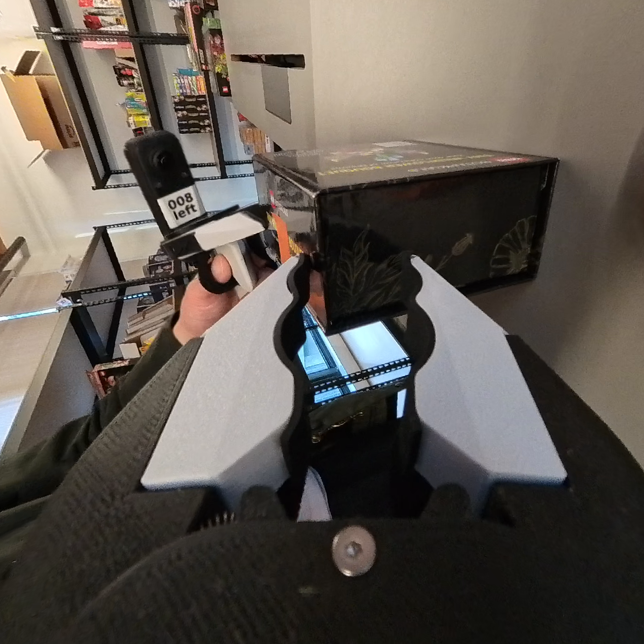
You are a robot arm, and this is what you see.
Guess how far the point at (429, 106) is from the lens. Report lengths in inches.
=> Around 8.6 in.
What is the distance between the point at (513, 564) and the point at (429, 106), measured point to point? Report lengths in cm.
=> Approximately 24.3 cm.
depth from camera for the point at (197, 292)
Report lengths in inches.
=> Roughly 13.4 in from the viewpoint.
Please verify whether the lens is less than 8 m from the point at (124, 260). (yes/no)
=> yes
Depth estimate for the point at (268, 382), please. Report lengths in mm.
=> Maybe 84 mm.
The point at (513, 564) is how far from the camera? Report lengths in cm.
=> 4.9 cm, roughly.
